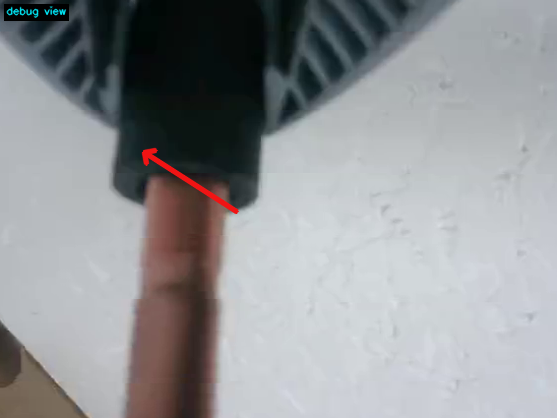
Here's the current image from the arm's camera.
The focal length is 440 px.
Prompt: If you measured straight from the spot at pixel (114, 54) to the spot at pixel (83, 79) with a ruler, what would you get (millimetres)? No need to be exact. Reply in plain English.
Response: The spot at pixel (83, 79) lies at a distance from the spot at pixel (114, 54) of about 9 mm.

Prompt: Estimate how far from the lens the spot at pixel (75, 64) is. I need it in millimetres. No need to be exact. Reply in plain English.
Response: The distance from the camera to the spot at pixel (75, 64) is 85 mm.

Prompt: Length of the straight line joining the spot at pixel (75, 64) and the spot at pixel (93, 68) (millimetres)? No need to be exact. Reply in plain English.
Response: The Euclidean distance from the spot at pixel (75, 64) to the spot at pixel (93, 68) measures 3 mm.

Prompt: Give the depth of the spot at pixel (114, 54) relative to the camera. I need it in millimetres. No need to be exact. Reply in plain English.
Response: The distance from the camera to the spot at pixel (114, 54) is 84 mm.

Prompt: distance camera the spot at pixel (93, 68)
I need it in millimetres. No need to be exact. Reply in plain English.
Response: The camera sees the spot at pixel (93, 68) at a depth of 85 mm.

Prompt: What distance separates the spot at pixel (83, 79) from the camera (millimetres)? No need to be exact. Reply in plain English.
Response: The range from the camera to the spot at pixel (83, 79) is 88 mm.

